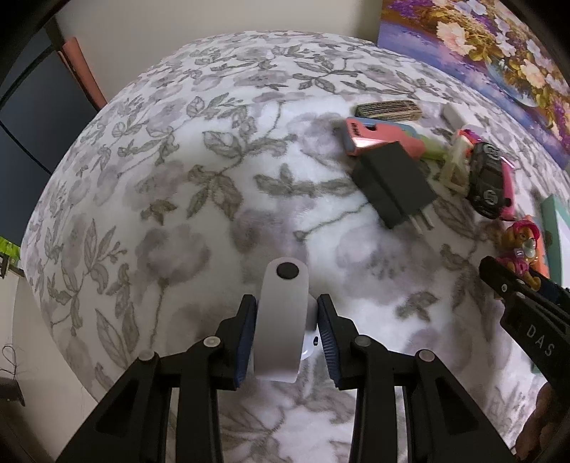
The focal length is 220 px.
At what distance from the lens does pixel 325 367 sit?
0.374ft

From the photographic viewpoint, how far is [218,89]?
222mm

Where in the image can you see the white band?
[283,320]

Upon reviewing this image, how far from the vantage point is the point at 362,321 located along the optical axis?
0.12m

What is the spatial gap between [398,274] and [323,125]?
0.14 metres

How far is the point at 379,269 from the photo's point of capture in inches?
5.20

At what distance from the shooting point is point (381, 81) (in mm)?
213

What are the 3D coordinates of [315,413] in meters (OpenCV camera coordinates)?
(0.019, 0.103, 0.103)

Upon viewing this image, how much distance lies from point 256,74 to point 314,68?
0.08m

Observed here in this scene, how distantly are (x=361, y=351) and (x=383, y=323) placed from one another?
64mm

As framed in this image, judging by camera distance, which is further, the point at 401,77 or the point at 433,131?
the point at 401,77

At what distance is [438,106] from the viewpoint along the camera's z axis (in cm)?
17.9

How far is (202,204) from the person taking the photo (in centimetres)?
15.8

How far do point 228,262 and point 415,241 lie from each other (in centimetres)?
13.1

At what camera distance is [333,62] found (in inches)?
9.23

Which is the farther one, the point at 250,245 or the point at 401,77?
the point at 401,77

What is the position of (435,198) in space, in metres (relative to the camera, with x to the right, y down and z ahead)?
(0.102, -0.031, 0.120)

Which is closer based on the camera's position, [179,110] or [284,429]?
[284,429]
